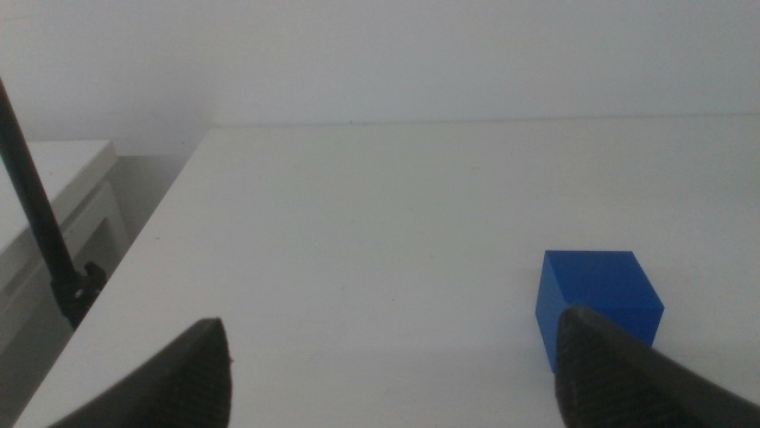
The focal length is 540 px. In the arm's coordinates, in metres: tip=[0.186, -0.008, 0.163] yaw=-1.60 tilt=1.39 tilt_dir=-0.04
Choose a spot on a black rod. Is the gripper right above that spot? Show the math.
Black rod: at (43, 226)
Spot straight below the gripper: below the image
Offset right in the image ~ -0.269 m
Offset up in the image ~ 0.277 m
Image right, in the arm's axes = (cos(yaw), sin(yaw)) = (cos(-1.60), sin(-1.60)) = (-0.029, -1.000)
Image up, in the arm's axes = (-sin(yaw), cos(yaw)) = (1.000, -0.029)
Move = offset right * image right + offset up * image up = -0.269 * (-0.029, -1.000) + 0.277 * (1.000, -0.029) = (0.285, 0.261) m
Target = tip + move = (0.186, -0.008) + (0.285, 0.261) = (0.471, 0.253) m
Distance to move = sqrt(0.285**2 + 0.261**2) = 0.386 m
Lined up (within 0.02 m)? 0.386 >= 0.02, so no
